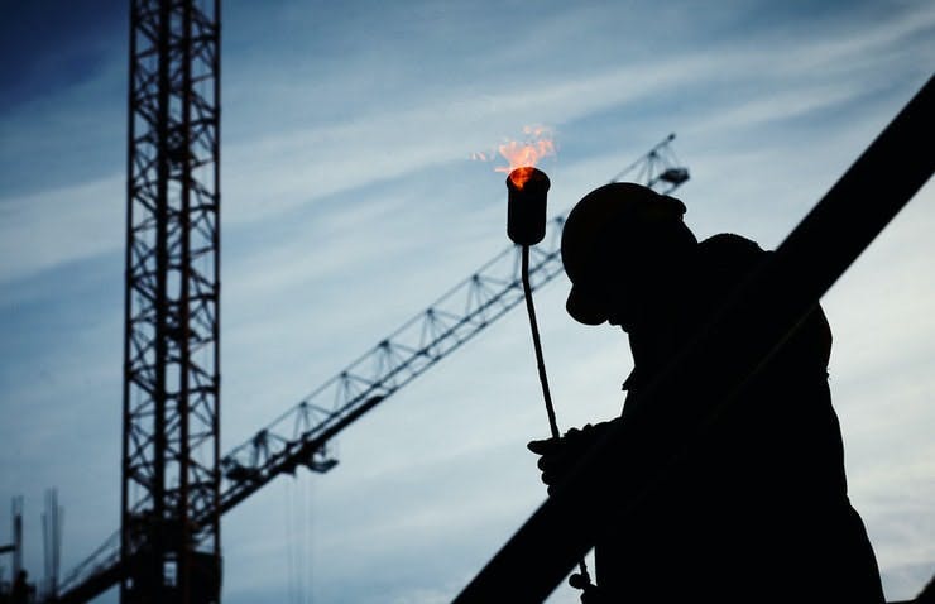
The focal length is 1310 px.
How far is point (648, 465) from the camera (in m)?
1.479
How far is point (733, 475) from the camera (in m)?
2.054
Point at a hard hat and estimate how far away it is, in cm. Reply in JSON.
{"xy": [604, 228], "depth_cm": 244.6}
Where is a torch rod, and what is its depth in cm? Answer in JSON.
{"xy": [543, 374], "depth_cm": 248.3}
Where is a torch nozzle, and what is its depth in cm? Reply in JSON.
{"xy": [527, 205], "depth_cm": 215.9}
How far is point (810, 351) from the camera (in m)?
2.062
